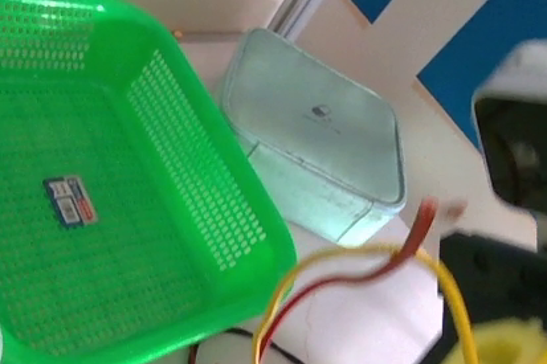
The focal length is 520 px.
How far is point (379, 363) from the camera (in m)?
0.59
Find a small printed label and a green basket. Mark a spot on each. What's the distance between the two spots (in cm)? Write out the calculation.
Small printed label: pixel (68, 193), depth: about 48.6 cm
Green basket: pixel (126, 236), depth: about 49.7 cm
Gap across the image: about 6.5 cm
Depth gap = 49.7 - 48.6 = 1.1 cm
Distance = sqrt(gap across the image^2 + depth gap^2) = sqrt(6.5^2 + 1.1^2) = 6.6 cm
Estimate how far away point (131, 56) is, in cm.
56.9
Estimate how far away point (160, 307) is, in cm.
47.6
